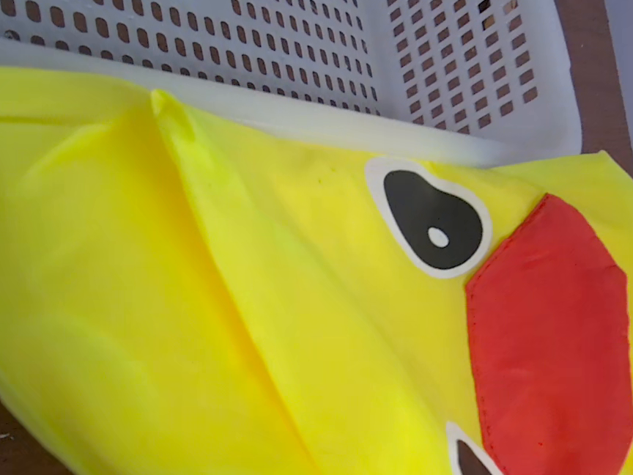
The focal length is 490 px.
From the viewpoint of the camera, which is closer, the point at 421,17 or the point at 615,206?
the point at 615,206

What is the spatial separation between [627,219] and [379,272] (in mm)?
119

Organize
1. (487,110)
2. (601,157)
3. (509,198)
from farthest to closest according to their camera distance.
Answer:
(487,110) > (601,157) > (509,198)

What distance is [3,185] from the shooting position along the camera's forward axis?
9.5 cm

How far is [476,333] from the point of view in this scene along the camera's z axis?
184 mm

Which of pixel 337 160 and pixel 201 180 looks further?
pixel 337 160

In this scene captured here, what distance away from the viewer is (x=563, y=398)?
0.565ft

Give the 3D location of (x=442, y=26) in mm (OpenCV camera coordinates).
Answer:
(84, -125, 357)

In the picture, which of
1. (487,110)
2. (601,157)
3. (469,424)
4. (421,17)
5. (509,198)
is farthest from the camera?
(421,17)

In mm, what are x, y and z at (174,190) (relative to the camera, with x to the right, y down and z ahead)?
(-28, -8, 103)

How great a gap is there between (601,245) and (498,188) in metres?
0.045

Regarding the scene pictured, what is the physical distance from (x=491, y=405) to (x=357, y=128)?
11.4 centimetres

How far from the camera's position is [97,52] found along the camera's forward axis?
26.7cm

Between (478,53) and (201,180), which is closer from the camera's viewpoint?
(201,180)

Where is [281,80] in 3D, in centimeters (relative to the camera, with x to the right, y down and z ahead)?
(-2.1, -8.7, 33.4)

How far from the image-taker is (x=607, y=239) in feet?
0.670

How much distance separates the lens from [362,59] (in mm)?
381

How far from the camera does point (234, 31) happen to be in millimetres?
322

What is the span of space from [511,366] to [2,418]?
0.208 metres

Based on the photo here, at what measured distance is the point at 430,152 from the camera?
0.229m

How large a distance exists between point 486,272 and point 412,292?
0.039m

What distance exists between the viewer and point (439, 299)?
0.182 meters
